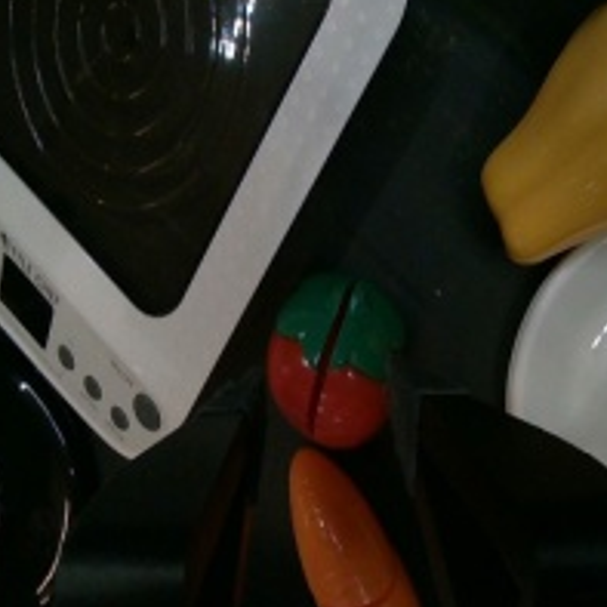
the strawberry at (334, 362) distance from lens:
165 mm
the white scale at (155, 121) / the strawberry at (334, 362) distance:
93 mm
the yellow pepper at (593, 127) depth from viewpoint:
142 mm
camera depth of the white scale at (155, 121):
179 mm
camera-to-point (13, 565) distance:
238 mm
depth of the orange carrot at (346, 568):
177 mm
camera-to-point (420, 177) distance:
193 mm
